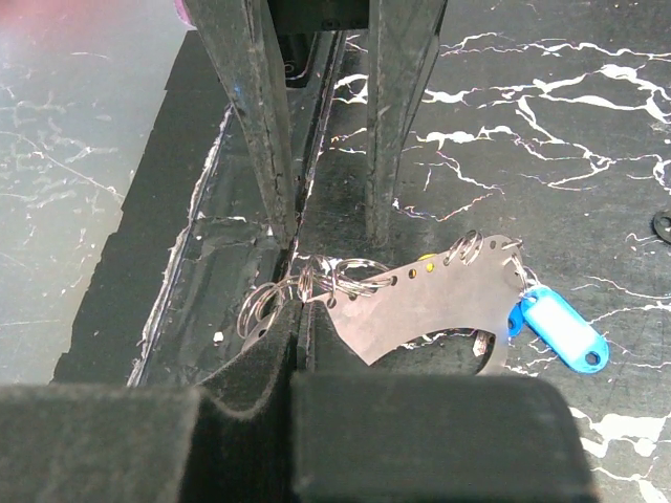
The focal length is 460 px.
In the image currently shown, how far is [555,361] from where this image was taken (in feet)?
0.751

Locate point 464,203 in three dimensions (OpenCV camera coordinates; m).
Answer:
(0.077, -0.028, 0.272)

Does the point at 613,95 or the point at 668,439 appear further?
the point at 613,95

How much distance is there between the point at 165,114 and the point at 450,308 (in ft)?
0.834

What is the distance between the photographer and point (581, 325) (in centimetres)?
23.0

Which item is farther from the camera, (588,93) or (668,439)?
(588,93)

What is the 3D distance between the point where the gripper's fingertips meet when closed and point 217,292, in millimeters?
139

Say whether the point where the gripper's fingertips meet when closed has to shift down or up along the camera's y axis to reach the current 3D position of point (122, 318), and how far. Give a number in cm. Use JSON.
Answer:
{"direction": "down", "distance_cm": 2.1}

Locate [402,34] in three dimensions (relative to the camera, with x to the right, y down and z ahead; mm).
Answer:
(16, -51, 107)

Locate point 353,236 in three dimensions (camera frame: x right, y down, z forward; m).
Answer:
(0.011, -0.009, 0.274)

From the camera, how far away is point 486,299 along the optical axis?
0.220 m

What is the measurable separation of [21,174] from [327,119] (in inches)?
9.23

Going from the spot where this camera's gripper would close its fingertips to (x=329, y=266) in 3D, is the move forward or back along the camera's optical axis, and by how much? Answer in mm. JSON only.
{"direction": "forward", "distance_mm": 119}

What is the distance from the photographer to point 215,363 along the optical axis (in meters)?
0.256

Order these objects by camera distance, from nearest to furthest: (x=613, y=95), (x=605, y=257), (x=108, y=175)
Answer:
1. (x=605, y=257)
2. (x=613, y=95)
3. (x=108, y=175)

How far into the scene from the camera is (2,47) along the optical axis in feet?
1.331

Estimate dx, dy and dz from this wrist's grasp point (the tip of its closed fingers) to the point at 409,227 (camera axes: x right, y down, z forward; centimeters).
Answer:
(5.4, -3.3, 12.2)

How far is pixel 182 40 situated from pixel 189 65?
3.1 centimetres

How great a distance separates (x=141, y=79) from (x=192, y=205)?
0.447 feet

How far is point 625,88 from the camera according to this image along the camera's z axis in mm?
289

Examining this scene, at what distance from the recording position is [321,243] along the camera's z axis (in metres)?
0.275

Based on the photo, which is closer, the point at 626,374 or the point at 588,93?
the point at 626,374

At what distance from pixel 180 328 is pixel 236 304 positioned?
3.6 cm

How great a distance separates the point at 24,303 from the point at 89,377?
7.6 centimetres

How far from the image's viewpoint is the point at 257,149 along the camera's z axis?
12.2 centimetres

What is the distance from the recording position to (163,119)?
33.5 centimetres

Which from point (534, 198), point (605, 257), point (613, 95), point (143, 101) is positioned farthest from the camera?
point (143, 101)
